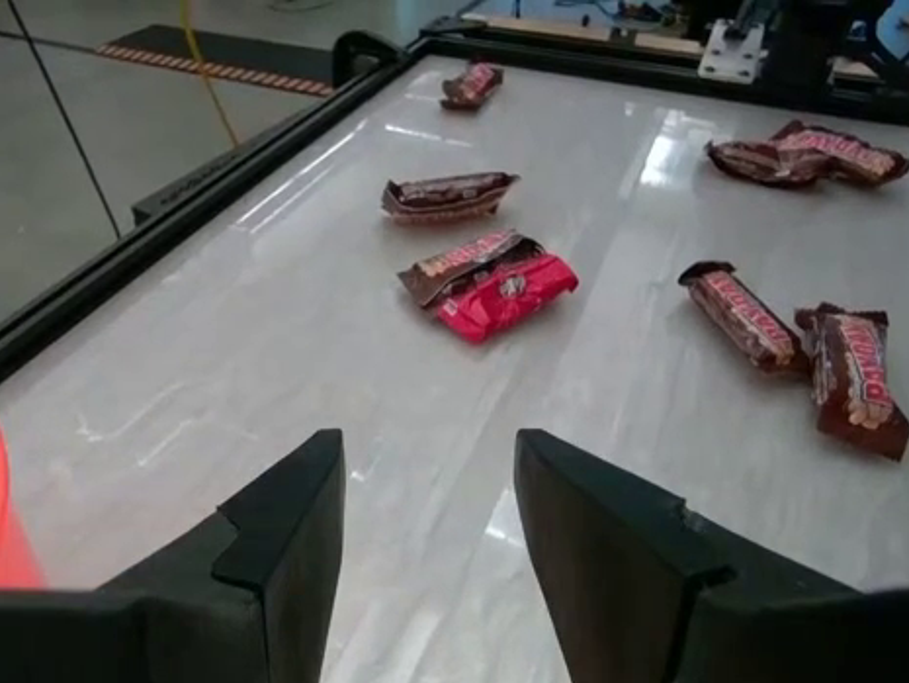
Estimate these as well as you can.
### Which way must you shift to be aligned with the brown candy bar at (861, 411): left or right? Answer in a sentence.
In the photo, the brown candy bar at (861, 411) is found to the right of the gripper.

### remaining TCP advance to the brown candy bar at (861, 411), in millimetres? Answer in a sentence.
The fingertips would draw level with the brown candy bar at (861, 411) after a forward move of 170 millimetres.

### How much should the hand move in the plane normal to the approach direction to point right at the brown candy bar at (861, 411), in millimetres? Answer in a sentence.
The gripper should go 216 millimetres to the right and 67 millimetres down.

